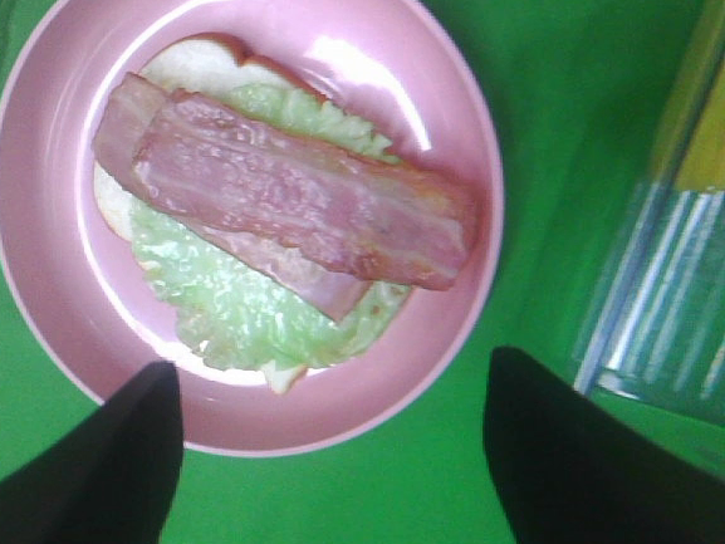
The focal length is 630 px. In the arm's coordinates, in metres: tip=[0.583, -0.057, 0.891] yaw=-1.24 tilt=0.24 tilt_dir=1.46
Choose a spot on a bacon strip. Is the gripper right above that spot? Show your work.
Bacon strip: pixel (368, 219)
Where the gripper would land: (388, 237)
Gap right in the picture: about -0.007 m
Gap up in the picture: about 0.007 m
Picture right, in the arm's axes = (cos(yaw), sin(yaw)) = (cos(-1.24), sin(-1.24)) = (0.325, -0.946)
Picture up, in the arm's axes = (-sin(yaw), cos(yaw)) = (0.946, 0.325)
Move = gap right * picture right + gap up * picture up = -0.007 * (0.325, -0.946) + 0.007 * (0.946, 0.325) = (0.004, 0.009) m
Goal = tip + move = (0.583, -0.057) + (0.004, 0.009) = (0.587, -0.048) m
Distance to move = sqrt(0.004^2 + 0.009^2) = 0.010 m
Lined up (within 0.02 m)? 0.010 < 0.02, so yes
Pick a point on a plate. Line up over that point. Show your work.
Plate: pixel (336, 20)
Where the gripper would land: (388, 237)
Gap right in the picture: about -0.026 m
Gap up in the picture: about 0.080 m
Picture right, in the arm's axes = (cos(yaw), sin(yaw)) = (cos(-1.24), sin(-1.24)) = (0.325, -0.946)
Picture up, in the arm's axes = (-sin(yaw), cos(yaw)) = (0.946, 0.325)
Move = gap right * picture right + gap up * picture up = -0.026 * (0.325, -0.946) + 0.080 * (0.946, 0.325) = (0.067, 0.051) m
Goal = tip + move = (0.583, -0.057) + (0.067, 0.051) = (0.650, -0.006) m
Distance to move = sqrt(0.067^2 + 0.051^2) = 0.084 m
Lined up to begin with (within 0.02 m)? 0.084 >= 0.02, so no
